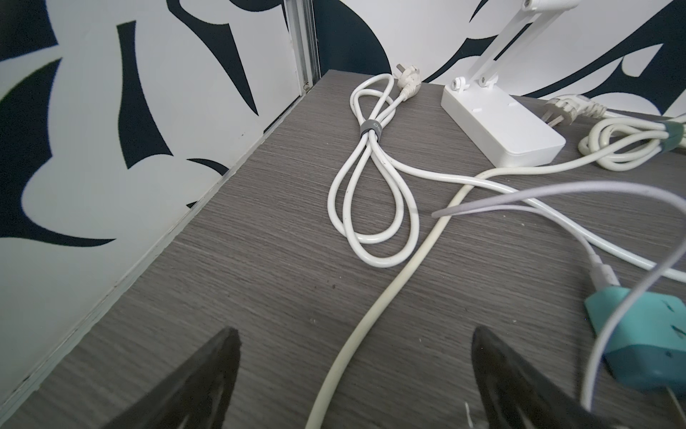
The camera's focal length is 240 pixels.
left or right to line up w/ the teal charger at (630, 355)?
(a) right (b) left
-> a
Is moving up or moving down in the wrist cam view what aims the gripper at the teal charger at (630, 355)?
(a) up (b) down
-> b
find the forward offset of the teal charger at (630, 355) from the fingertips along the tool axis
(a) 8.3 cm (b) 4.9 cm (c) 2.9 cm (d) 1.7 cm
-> d
